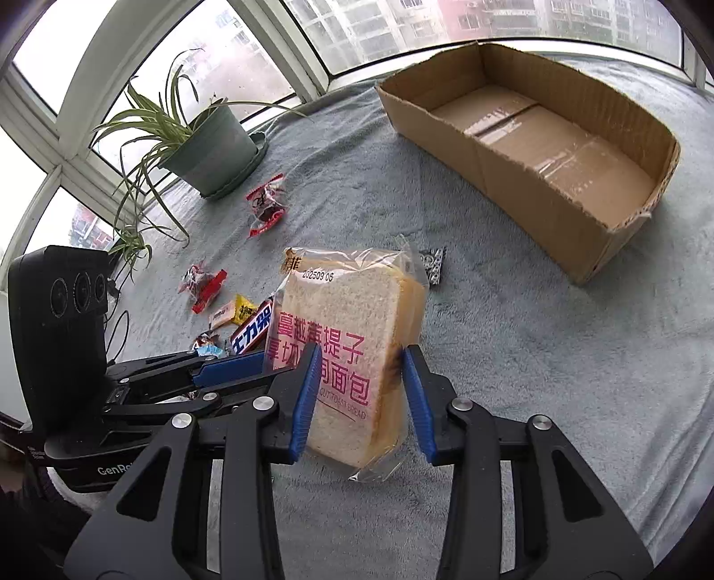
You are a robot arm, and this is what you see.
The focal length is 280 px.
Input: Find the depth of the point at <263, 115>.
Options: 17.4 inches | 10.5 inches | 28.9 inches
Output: 17.4 inches
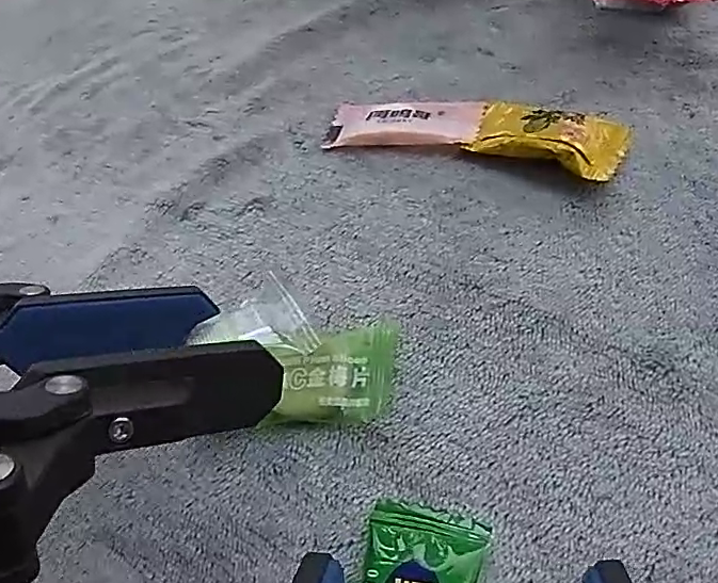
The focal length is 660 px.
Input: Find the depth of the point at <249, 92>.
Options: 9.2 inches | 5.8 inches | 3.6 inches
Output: 9.2 inches
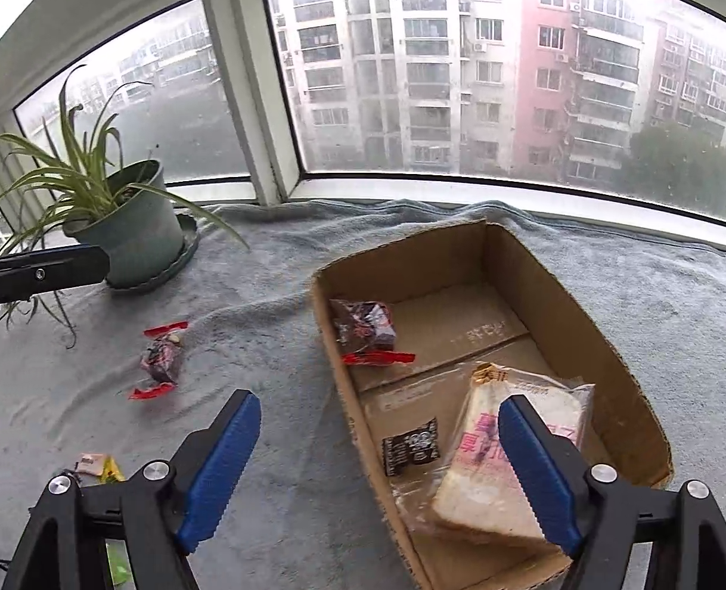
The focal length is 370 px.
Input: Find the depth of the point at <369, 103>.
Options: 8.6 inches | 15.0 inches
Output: 15.0 inches
